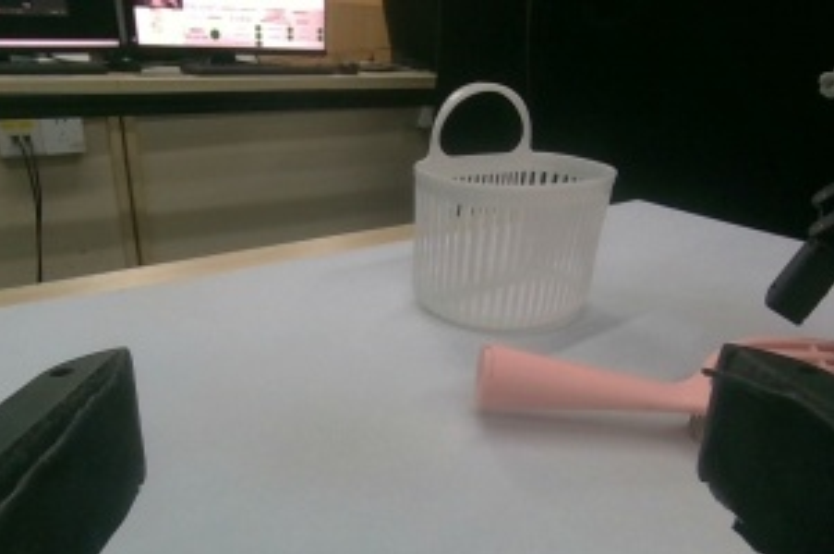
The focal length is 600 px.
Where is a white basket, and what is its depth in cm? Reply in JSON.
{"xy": [508, 214], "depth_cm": 34.1}
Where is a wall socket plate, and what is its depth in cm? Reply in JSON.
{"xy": [51, 131], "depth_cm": 127.5}
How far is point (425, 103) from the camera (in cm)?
148.7
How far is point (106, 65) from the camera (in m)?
1.538
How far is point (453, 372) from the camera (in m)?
0.335
